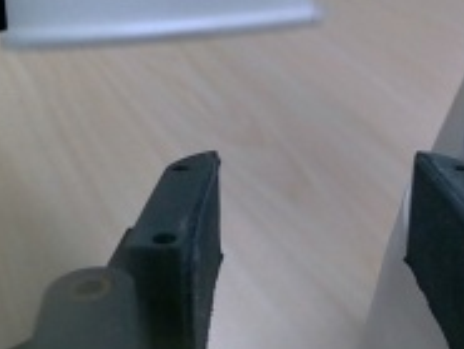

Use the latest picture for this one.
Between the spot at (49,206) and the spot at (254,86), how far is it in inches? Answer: 6.8 inches
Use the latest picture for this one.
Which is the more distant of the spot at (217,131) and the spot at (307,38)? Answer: The spot at (307,38)
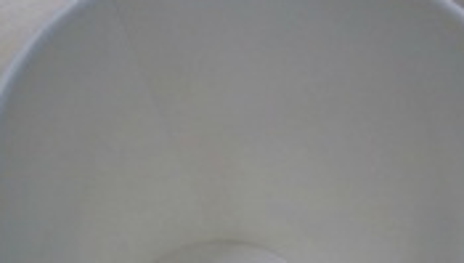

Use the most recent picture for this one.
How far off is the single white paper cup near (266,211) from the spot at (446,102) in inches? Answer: 1.8 inches
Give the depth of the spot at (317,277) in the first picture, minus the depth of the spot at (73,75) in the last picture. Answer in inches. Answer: 8.0 inches
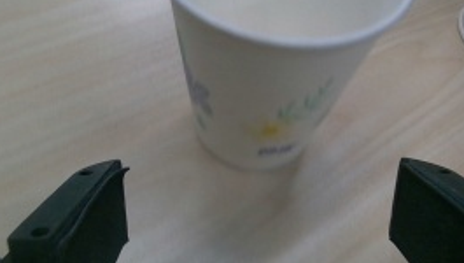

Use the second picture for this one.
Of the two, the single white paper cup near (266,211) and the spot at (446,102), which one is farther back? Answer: The single white paper cup near (266,211)
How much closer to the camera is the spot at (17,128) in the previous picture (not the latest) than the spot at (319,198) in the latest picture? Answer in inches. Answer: 3.4 inches
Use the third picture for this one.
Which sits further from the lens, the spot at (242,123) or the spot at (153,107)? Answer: The spot at (153,107)
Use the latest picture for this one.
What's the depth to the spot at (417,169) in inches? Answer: 3.4 inches
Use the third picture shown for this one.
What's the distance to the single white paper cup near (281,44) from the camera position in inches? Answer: 3.7 inches
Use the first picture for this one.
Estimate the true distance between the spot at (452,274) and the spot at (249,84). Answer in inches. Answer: 13.4 inches
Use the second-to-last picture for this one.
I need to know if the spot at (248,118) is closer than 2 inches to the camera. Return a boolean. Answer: False
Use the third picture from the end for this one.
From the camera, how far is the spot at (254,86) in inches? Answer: 16.1 inches
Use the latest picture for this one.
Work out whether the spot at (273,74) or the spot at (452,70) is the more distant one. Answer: The spot at (452,70)
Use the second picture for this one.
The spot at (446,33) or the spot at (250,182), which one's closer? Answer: The spot at (446,33)
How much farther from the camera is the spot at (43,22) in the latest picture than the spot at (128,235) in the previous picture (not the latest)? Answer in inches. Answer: 3.6 inches
